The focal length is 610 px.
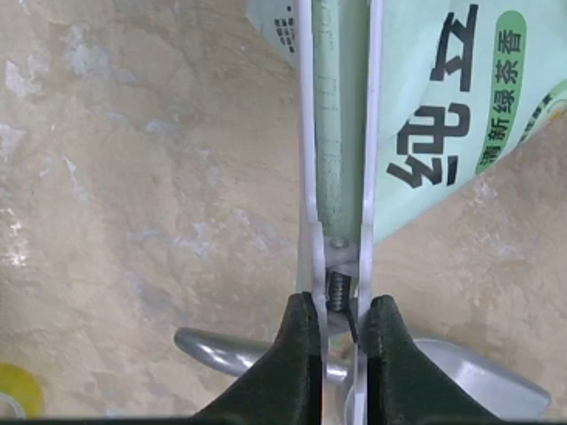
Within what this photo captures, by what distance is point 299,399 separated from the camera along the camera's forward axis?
0.276ft

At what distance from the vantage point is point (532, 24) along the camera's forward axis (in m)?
0.20

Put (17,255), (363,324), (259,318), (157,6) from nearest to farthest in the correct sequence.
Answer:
1. (363,324)
2. (157,6)
3. (17,255)
4. (259,318)

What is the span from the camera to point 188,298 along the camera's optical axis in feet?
1.10

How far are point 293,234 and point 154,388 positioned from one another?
4.67 inches

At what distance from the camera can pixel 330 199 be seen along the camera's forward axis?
14.6 cm

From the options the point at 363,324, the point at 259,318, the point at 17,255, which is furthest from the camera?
the point at 259,318

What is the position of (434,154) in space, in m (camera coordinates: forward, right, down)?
(0.202, 0.051, -0.020)

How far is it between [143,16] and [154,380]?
193 millimetres

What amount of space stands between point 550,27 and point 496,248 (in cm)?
18.4

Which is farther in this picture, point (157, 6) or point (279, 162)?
point (279, 162)

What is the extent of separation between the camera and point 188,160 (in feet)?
1.03

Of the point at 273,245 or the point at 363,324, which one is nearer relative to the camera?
the point at 363,324

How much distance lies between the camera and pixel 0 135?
0.30 meters

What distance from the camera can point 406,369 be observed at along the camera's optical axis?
9.4 centimetres

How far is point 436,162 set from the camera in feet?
0.67

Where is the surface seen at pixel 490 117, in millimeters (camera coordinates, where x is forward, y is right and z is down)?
(203, 71, -33)

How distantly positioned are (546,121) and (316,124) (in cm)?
11.5

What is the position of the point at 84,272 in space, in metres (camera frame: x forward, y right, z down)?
(0.323, -0.101, 0.031)

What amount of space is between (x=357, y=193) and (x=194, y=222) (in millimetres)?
188

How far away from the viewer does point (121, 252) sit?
0.32 m

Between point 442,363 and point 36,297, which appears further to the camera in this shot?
point 442,363

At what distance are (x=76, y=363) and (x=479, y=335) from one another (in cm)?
23.9
